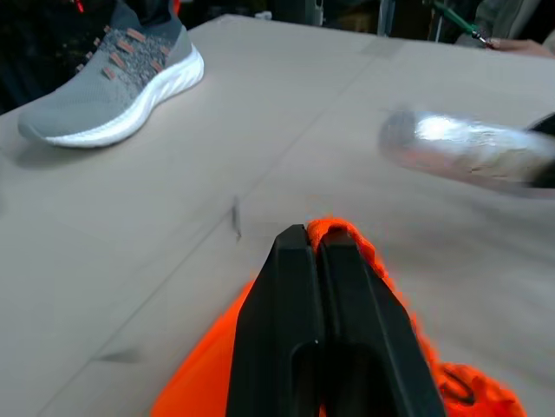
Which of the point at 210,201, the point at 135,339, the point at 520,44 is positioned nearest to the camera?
the point at 135,339

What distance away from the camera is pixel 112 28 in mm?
397

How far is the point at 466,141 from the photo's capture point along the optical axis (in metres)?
0.167

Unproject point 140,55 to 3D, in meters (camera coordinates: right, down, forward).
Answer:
(-0.165, -0.184, 0.405)

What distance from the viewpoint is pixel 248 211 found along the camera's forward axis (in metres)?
0.307

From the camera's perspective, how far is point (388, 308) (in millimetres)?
63

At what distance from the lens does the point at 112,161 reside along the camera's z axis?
37.3 cm

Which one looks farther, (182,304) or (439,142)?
(182,304)

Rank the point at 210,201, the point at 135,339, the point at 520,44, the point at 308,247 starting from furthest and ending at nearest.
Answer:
1. the point at 520,44
2. the point at 210,201
3. the point at 135,339
4. the point at 308,247

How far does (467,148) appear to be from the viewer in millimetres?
168

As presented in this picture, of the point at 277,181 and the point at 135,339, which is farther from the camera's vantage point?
the point at 277,181

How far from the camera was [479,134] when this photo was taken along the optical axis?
169 mm

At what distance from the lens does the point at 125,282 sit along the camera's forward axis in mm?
257

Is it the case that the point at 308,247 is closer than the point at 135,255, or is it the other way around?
the point at 308,247

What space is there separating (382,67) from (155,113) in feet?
1.114

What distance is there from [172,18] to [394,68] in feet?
1.060

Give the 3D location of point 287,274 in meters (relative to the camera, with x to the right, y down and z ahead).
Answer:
(0.002, 0.013, 0.067)

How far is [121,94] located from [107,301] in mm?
252

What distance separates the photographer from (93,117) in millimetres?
366

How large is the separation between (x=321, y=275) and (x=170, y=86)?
0.455 m

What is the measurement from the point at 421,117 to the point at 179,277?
19.7 centimetres

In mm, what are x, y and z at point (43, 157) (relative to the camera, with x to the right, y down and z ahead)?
(-267, -58, 384)

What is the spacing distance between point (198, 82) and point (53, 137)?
0.742ft
